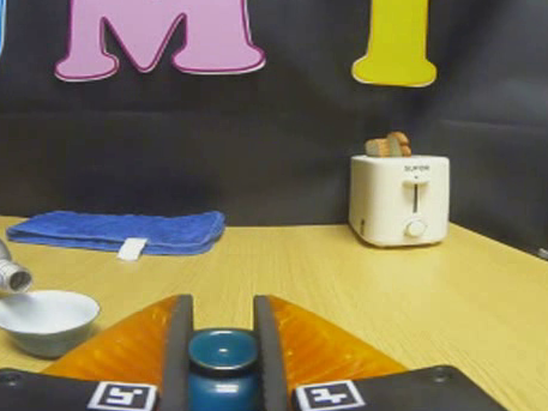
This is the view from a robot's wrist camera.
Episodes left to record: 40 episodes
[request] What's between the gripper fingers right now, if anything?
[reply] A dark teal round object
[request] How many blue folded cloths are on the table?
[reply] Just one
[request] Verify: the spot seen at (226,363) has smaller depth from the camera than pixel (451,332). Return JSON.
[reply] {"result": true}
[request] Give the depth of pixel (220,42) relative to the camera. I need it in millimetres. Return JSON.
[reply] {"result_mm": 546}
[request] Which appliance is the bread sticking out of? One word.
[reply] Toaster
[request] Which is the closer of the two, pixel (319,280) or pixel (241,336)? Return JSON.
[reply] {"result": "pixel (241,336)"}
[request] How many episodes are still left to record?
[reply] There are 40 episodes left to record.
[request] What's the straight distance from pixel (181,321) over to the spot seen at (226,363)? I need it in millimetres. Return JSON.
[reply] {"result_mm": 28}
